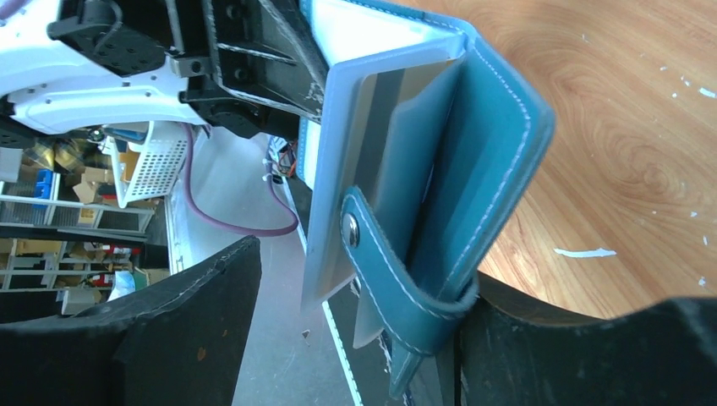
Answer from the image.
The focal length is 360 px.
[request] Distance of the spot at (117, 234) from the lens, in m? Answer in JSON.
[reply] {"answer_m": 3.937}
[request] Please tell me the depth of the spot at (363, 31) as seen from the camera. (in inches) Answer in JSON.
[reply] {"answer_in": 5.4}
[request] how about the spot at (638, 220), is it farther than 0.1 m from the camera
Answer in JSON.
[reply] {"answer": true}
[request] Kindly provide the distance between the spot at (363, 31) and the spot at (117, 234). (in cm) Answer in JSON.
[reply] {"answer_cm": 462.7}
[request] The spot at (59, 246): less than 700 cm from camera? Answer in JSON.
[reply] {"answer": true}
